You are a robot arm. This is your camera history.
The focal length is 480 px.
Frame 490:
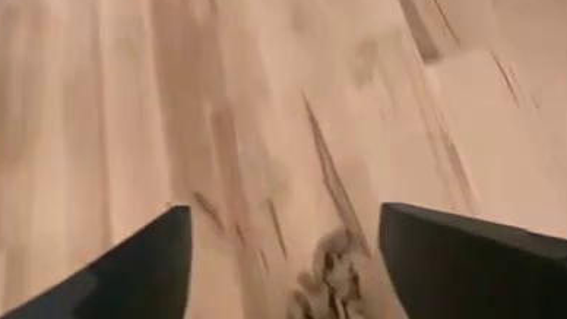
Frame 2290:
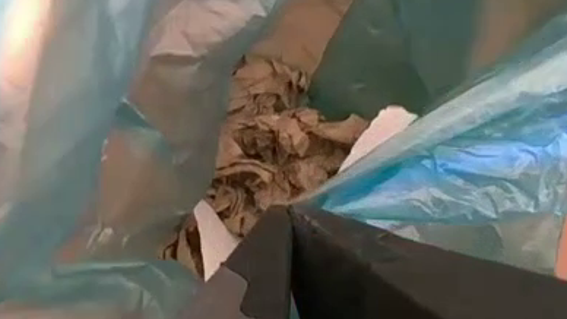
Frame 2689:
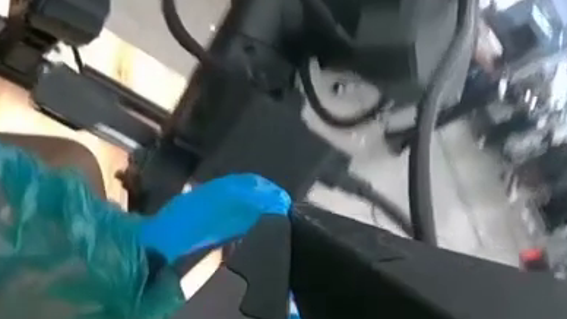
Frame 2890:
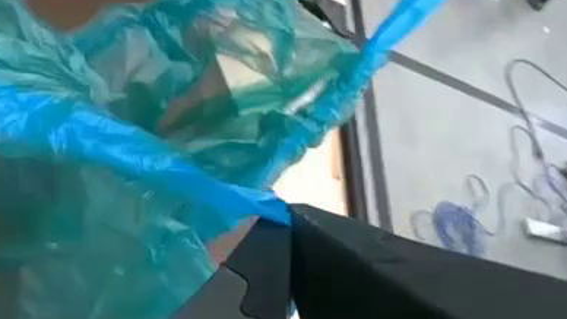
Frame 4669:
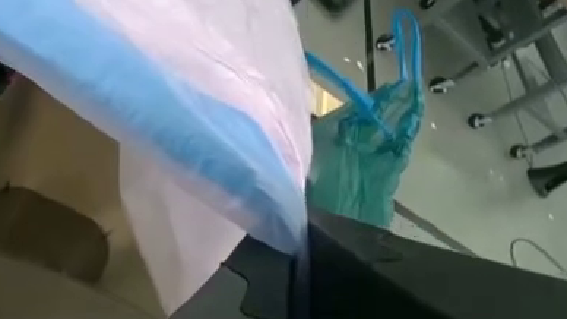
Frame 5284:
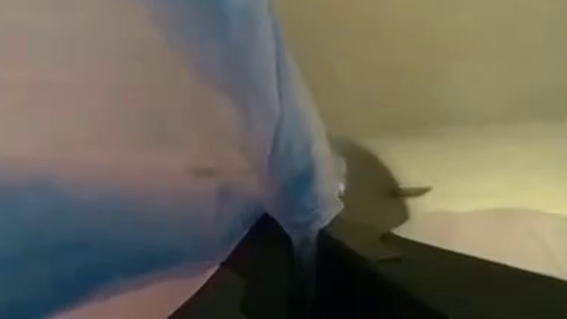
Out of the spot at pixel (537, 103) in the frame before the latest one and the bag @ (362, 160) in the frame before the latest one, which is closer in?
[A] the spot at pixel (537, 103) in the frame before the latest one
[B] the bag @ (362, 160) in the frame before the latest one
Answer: [B]
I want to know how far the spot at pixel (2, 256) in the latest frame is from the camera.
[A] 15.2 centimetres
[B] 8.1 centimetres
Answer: [A]
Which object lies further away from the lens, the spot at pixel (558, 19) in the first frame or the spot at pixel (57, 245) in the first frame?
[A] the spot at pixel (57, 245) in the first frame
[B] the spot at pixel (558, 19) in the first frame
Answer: [A]
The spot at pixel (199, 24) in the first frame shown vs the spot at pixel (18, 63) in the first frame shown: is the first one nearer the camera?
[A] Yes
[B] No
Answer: [A]
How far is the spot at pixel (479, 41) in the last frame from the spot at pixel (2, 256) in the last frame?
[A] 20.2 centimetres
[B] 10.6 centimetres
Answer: [A]
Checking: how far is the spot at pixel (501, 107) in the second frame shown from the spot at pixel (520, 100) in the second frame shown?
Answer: 0.5 centimetres
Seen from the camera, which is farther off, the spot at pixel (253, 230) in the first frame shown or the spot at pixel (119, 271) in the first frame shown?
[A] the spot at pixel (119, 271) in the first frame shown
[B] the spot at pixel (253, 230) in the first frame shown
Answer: [B]
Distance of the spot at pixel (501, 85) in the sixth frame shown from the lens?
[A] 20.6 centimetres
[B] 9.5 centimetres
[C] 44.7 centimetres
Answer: [A]
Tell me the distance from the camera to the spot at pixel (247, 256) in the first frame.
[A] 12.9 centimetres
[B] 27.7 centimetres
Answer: [B]
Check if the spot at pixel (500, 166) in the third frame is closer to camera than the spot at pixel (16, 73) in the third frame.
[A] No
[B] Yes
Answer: [A]
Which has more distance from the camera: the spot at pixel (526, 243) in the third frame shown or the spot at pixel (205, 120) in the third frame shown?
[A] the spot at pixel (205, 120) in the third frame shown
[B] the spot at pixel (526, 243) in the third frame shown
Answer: [B]
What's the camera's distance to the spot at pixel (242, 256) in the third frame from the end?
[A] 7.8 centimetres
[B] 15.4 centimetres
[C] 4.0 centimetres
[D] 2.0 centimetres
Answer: [A]
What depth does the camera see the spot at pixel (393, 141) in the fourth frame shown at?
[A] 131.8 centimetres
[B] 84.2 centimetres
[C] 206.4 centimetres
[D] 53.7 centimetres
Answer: [C]
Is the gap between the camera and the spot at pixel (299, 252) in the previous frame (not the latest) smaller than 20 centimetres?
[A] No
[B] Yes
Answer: [B]
